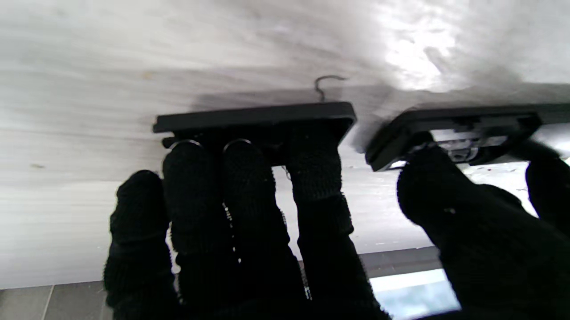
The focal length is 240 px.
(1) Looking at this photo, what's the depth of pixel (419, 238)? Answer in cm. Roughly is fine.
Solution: about 44 centimeters
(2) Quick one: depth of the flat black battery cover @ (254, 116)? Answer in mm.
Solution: about 61 millimeters
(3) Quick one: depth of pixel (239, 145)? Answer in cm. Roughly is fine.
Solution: about 6 centimeters
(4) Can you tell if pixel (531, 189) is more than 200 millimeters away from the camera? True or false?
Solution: false
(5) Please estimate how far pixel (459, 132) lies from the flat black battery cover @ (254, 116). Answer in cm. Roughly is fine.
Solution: about 8 centimeters
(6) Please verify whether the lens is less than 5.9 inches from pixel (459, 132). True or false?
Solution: true
